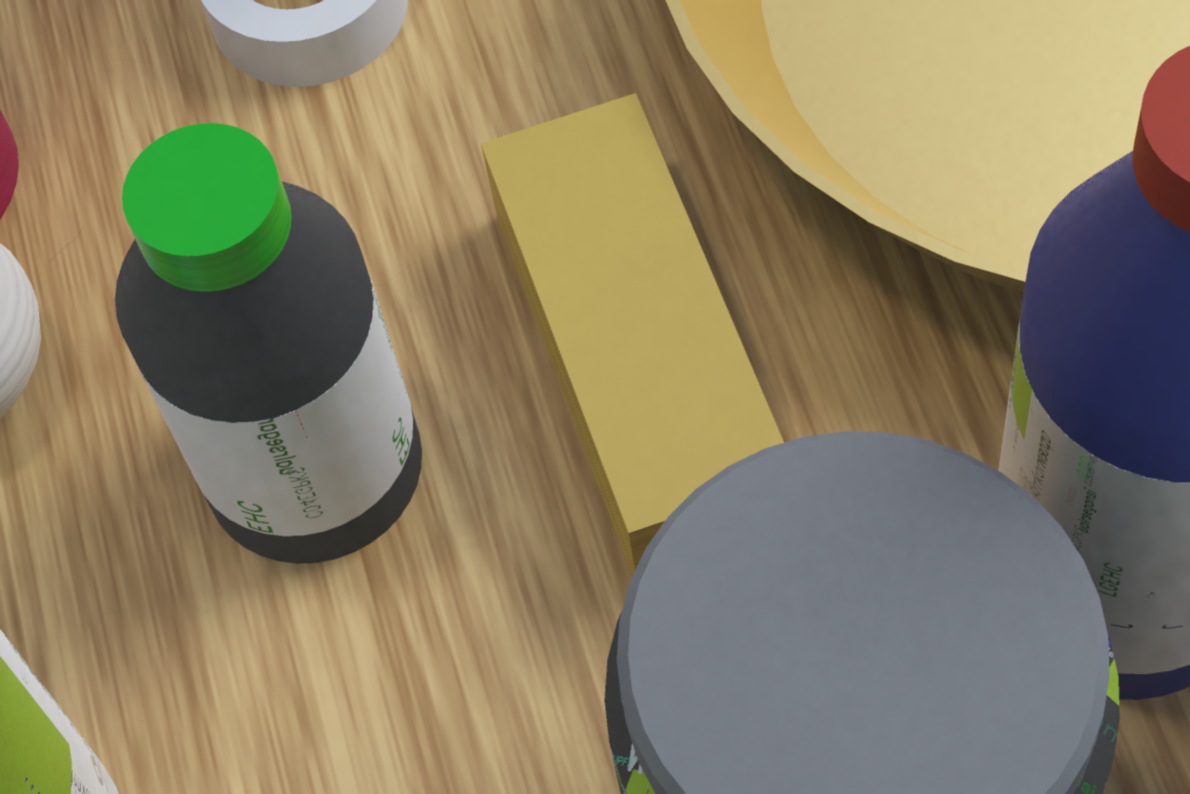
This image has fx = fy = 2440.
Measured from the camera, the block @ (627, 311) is 53.8 centimetres away.
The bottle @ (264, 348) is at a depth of 47.5 centimetres.
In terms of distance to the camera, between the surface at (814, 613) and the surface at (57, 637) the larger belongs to the surface at (57, 637).
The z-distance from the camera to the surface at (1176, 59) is 38.5 centimetres.
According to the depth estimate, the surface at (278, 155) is 60.4 centimetres from the camera.
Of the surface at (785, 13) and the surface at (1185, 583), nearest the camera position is the surface at (1185, 583).
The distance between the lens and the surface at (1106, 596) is 47.6 centimetres.
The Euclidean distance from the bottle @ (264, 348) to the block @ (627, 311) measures 9.5 centimetres.
